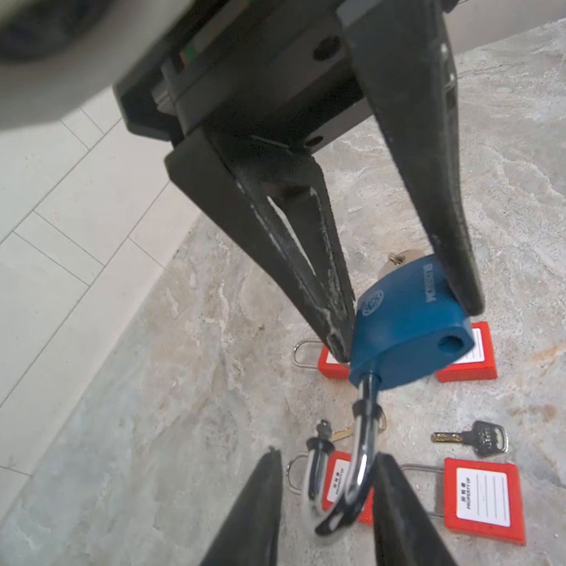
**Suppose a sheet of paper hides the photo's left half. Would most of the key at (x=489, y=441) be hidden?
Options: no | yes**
no

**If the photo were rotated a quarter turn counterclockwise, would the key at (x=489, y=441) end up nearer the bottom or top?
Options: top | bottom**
top

